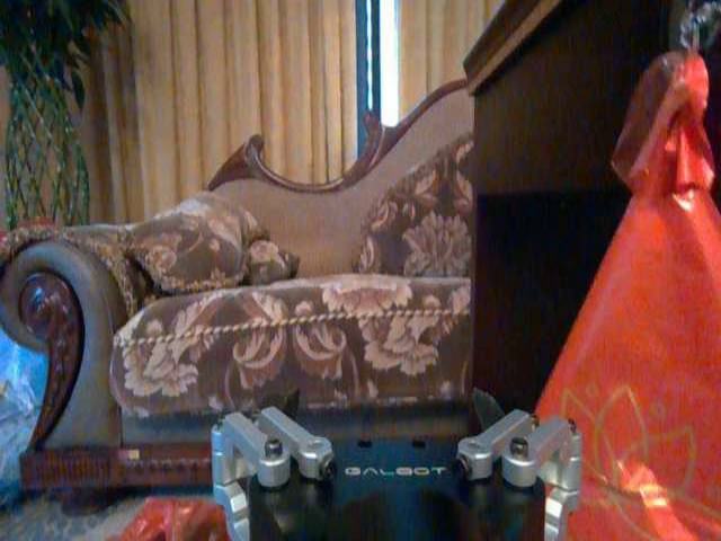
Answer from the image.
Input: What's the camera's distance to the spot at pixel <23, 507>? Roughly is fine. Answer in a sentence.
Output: The spot at pixel <23, 507> is at a depth of 107 centimeters.
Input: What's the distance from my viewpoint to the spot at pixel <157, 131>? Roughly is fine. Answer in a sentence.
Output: Measured from the camera, the spot at pixel <157, 131> is 225 centimeters away.
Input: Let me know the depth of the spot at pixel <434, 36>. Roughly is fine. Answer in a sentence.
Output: The spot at pixel <434, 36> lies at roughly 225 centimeters from the camera.
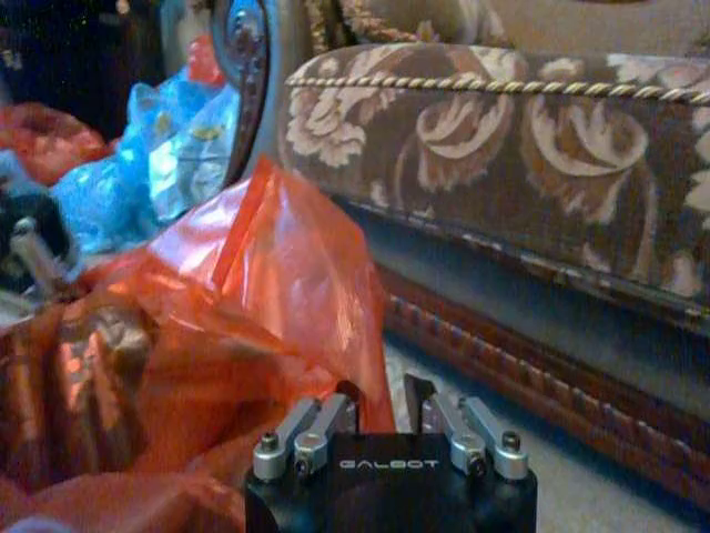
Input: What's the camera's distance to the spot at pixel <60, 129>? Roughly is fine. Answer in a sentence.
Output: The spot at pixel <60, 129> is at a depth of 131 centimeters.
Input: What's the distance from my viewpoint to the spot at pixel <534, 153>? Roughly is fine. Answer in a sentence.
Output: Measured from the camera, the spot at pixel <534, 153> is 46 centimeters away.
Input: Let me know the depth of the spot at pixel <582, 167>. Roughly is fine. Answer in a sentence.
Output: The spot at pixel <582, 167> lies at roughly 43 centimeters from the camera.
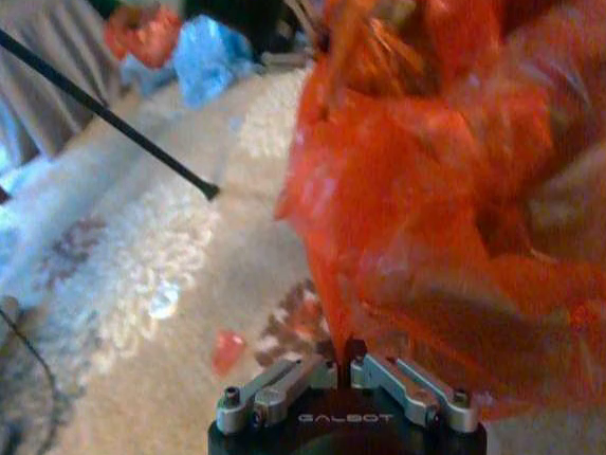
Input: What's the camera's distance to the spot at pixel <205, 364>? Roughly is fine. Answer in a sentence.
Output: The spot at pixel <205, 364> is at a depth of 53 centimeters.
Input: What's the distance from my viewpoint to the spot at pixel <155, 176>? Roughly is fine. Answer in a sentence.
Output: Measured from the camera, the spot at pixel <155, 176> is 99 centimeters away.
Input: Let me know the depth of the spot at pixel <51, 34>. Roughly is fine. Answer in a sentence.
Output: The spot at pixel <51, 34> lies at roughly 143 centimeters from the camera.
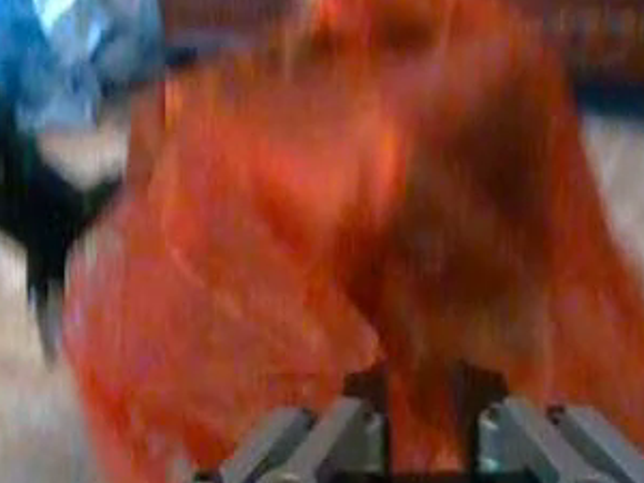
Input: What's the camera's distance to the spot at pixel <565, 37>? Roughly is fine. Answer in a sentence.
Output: The spot at pixel <565, 37> is at a depth of 81 centimeters.
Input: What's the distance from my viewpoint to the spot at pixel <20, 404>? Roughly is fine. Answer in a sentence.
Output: Measured from the camera, the spot at pixel <20, 404> is 69 centimeters away.
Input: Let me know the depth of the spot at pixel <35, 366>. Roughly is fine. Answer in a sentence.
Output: The spot at pixel <35, 366> lies at roughly 74 centimeters from the camera.
